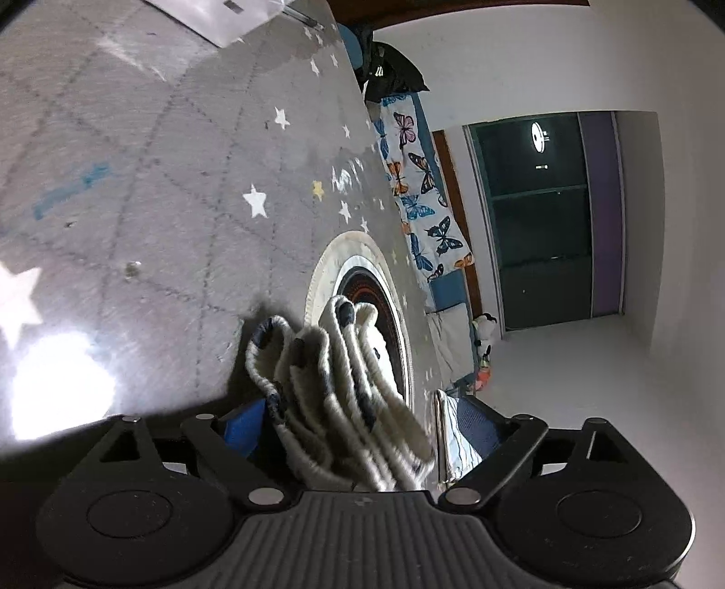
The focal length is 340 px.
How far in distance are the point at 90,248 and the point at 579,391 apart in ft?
9.372

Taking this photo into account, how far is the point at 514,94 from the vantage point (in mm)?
1570

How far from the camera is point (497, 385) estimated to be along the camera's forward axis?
8.635 feet

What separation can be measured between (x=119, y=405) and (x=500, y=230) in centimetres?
300.0

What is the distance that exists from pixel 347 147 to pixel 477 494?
0.412 meters

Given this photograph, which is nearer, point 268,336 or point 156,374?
point 156,374

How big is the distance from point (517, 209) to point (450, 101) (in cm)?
122.9

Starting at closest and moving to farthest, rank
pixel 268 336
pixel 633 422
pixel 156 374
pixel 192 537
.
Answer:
pixel 192 537
pixel 156 374
pixel 268 336
pixel 633 422

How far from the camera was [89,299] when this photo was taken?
0.088 metres

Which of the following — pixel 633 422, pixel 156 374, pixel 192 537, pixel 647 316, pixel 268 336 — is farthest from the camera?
pixel 647 316

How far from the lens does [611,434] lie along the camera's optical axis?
0.071 m

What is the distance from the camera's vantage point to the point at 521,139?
2.244 meters

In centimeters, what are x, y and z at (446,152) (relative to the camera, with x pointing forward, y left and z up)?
(212.2, -56.8, 116.6)

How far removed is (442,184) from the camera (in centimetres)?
191.9

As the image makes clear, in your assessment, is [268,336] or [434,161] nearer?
[268,336]

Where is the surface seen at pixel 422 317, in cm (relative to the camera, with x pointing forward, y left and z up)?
(66.3, -11.2, 0.1)

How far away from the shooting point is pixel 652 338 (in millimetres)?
2146

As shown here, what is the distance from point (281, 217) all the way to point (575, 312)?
342.8 centimetres

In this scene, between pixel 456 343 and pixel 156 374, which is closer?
pixel 156 374

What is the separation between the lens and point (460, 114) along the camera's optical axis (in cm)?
173.3

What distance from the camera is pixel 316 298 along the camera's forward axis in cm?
25.8

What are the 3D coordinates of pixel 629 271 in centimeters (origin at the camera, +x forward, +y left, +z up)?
(240.9, -245.4, 44.0)

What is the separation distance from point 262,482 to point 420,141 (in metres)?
1.957
